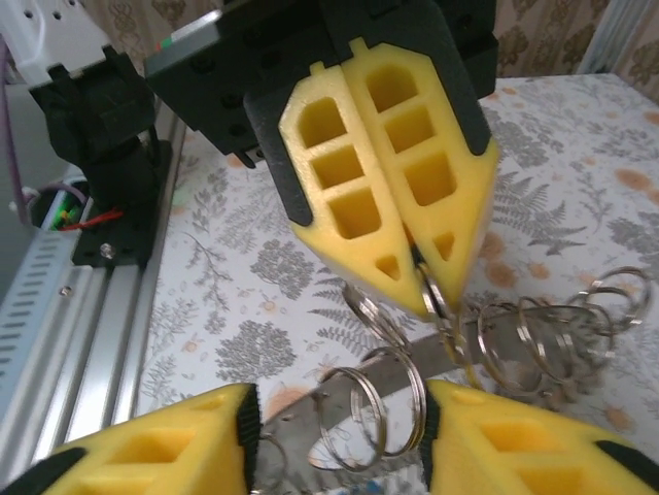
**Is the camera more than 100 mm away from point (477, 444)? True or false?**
False.

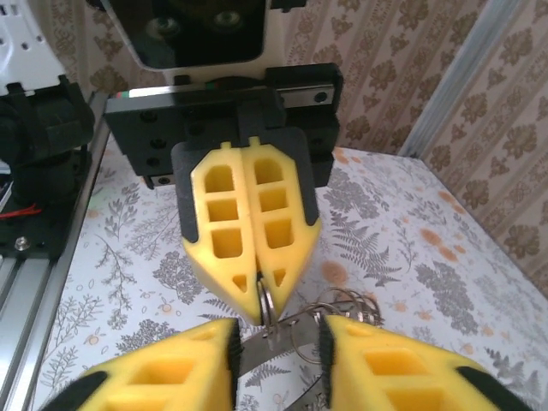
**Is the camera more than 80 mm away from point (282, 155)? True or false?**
True.

